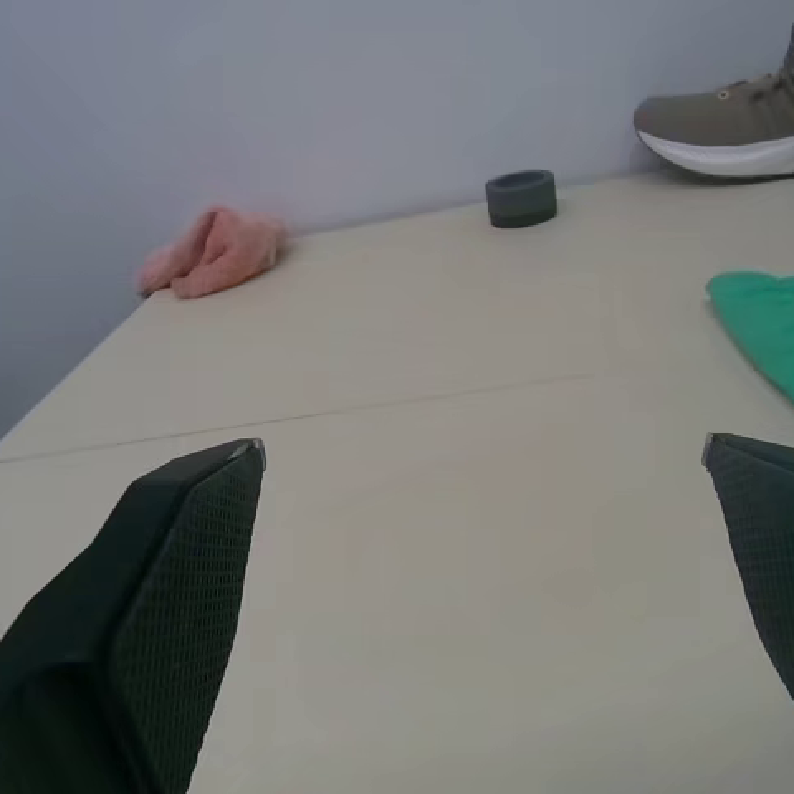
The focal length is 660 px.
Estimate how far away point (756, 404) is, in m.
0.287
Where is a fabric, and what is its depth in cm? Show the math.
Location: (227, 247)
Opposite edges: (137, 285), (280, 220)
Span in the image = sqrt((280 - 137)^2 + (285 - 220)^2) = 157 px
True span ≈ 15.2 cm
Distance from the camera = focal length * true span / span in the image = 660 * 15.2 / 157 = 63.9 cm
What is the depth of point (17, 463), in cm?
39.4
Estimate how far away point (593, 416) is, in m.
0.305
